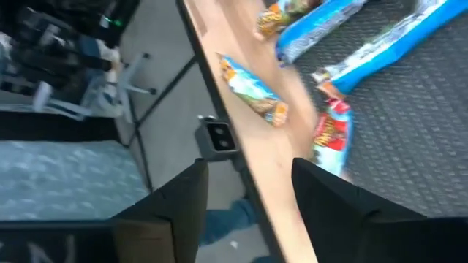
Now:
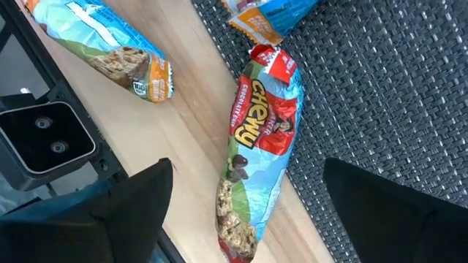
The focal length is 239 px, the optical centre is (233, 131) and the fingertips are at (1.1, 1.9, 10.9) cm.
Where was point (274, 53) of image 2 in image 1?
[337, 101]
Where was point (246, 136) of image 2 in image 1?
[321, 142]
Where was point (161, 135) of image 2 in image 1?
[274, 146]
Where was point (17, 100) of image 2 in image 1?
[209, 119]
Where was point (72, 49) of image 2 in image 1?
[242, 97]
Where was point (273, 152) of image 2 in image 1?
[335, 149]
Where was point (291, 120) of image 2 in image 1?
[344, 132]
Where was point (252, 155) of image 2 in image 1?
[324, 150]
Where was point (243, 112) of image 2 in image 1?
[321, 129]
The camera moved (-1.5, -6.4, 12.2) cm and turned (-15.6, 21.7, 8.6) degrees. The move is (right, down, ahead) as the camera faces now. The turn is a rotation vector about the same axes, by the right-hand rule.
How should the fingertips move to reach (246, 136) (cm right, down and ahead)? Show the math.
Match in image 1: (321, 142)
Lens distortion: small
With the camera's turn undone = (321, 142) rotated by (15.6, -21.7, -8.6) degrees = (223, 71)
Disparity in y = 71 − 136 = -65 px
Pixels from centre = 71 − 131 = -60 px
Depth = (focal length × move down − pixels from centre × move ahead) / disparity = (239 × (-6.4) − (-60) × 12.2) / (-65) = (-1529.6 − (-732)) / (-65) = -797.6 / (-65) = 12.3 cm
Right of the camera = (x − centre x) × depth / focal length = (246 − 233) × 12.3 / 239 = 0.7 cm
Down from the camera = (y − centre y) × depth / focal length = (136 − 131) × 12.3 / 239 = 0.3 cm
From the fingertips = (right, down, depth) − fingertips = (0.7, 0.3, 12.3) − (1.1, 1.9, 10.9) = (-0.4, -1.6, 1.4) cm
Would the fingertips close on that exact spot? no
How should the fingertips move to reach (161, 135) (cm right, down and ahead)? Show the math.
Match in image 1: (274, 146)
Lens distortion: small
With the camera's turn undone = (274, 146) rotated by (15.6, -21.7, -8.6) degrees = (179, 80)
Disparity in y = 80 − 135 = -55 px
Pixels from centre = 80 − 131 = -51 px
Depth = (focal length × move down − pixels from centre × move ahead) / disparity = (239 × (-6.4) − (-51) × 12.2) / (-55) = (-1529.6 − (-622.2)) / (-55) = -907.4 / (-55) = 16.5 cm
Right of the camera = (x − centre x) × depth / focal length = (161 − 233) × 16.5 / 239 = -5.0 cm
Down from the camera = (y − centre y) × depth / focal length = (135 − 131) × 16.5 / 239 = 0.3 cm
From the fingertips = (right, down, depth) − fingertips = (-5.0, 0.3, 16.5) − (1.1, 1.9, 10.9) = (-6.1, -1.6, 5.6) cm
Would the fingertips close on that exact spot? no
